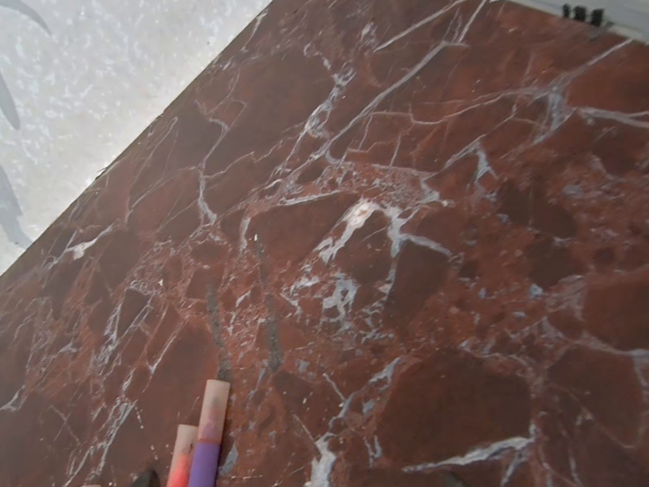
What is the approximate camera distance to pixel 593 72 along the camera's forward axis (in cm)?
24.0

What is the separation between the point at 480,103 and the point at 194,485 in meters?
0.29

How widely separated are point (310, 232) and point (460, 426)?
0.15 meters

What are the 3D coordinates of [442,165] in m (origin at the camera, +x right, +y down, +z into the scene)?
(0.075, -0.046, 0.254)

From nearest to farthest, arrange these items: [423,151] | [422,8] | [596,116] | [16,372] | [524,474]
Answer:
1. [524,474]
2. [596,116]
3. [423,151]
4. [422,8]
5. [16,372]

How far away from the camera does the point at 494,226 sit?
8.65 inches

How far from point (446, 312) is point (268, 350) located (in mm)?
115

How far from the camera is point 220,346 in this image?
0.26 metres

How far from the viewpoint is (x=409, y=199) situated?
253 millimetres

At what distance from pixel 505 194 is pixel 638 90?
3.23 inches

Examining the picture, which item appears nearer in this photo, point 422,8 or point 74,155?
point 422,8

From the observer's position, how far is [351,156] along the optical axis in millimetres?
293

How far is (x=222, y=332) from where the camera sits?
0.27m

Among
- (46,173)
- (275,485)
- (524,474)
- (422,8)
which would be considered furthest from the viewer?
(46,173)

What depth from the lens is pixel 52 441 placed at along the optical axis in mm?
290

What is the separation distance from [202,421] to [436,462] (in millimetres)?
139

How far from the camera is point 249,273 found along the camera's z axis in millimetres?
283

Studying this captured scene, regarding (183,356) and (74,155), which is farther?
(74,155)

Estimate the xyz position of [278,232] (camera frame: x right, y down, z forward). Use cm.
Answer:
(-3.7, -0.7, 28.9)

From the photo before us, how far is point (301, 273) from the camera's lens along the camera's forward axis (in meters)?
0.26

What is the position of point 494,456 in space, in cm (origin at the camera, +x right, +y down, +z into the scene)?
(7.5, 9.0, 16.8)

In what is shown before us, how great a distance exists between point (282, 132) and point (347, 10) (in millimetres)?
138

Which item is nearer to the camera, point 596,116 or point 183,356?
point 596,116
